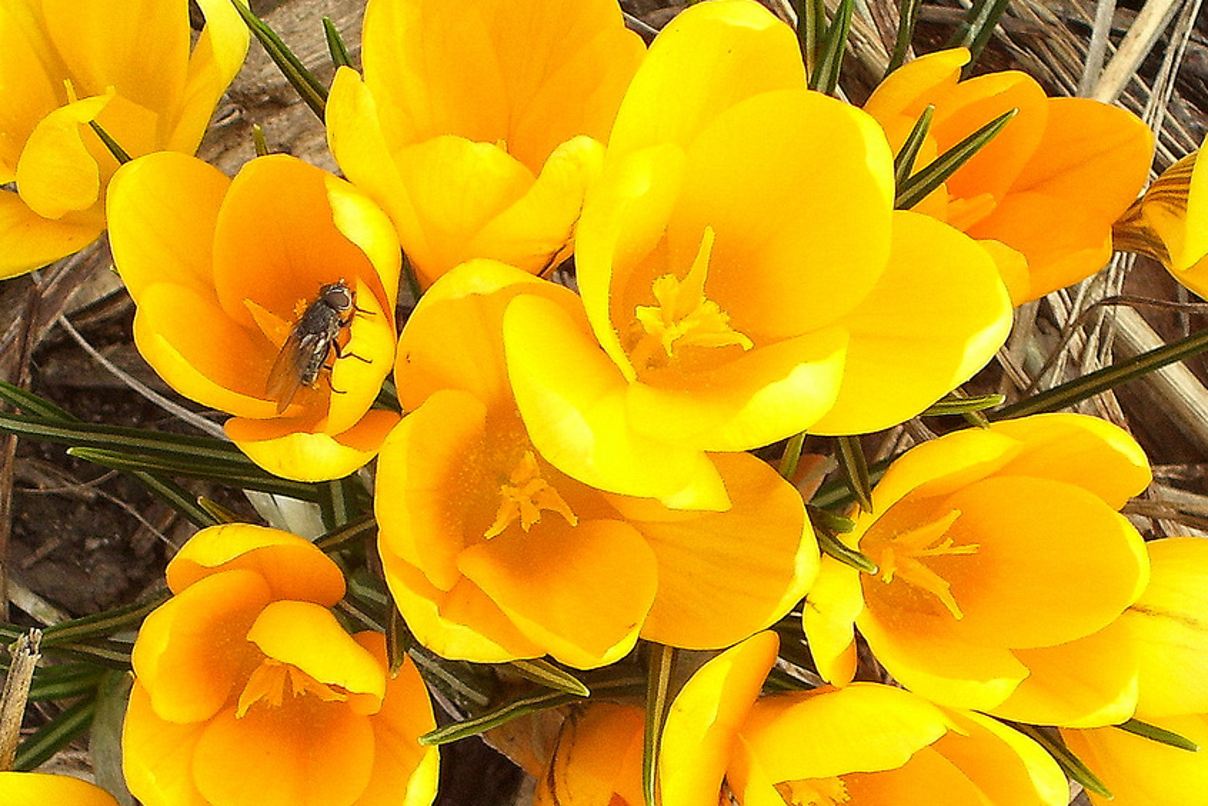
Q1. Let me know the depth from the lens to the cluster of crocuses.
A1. 18.4 cm.

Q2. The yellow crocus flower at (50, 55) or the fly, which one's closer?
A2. The fly.

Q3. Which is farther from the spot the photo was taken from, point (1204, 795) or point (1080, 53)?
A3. Point (1080, 53).

